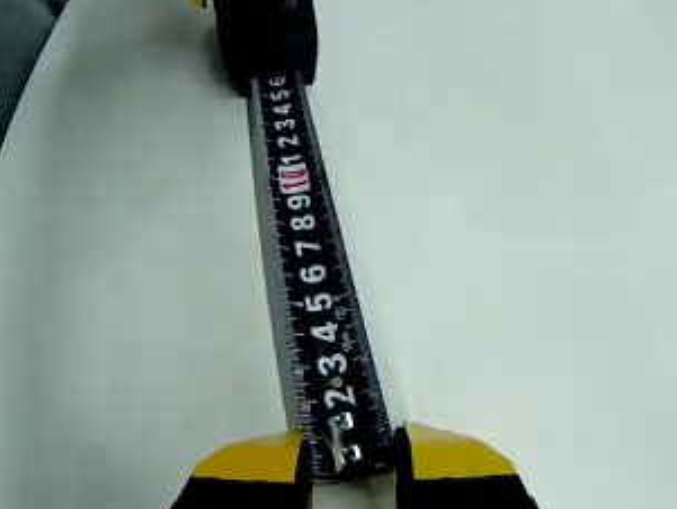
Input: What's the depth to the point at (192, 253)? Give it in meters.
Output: I'd estimate 0.166 m.
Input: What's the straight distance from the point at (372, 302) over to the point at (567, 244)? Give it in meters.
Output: Straight line: 0.074 m.
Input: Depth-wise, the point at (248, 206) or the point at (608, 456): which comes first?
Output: The point at (608, 456), it seems.
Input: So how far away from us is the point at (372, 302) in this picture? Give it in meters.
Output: Around 0.153 m.
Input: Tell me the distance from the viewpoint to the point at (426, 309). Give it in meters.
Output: The depth is 0.150 m.
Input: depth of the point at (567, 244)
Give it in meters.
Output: 0.159 m, roughly.
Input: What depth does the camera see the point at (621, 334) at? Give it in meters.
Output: Maybe 0.139 m.
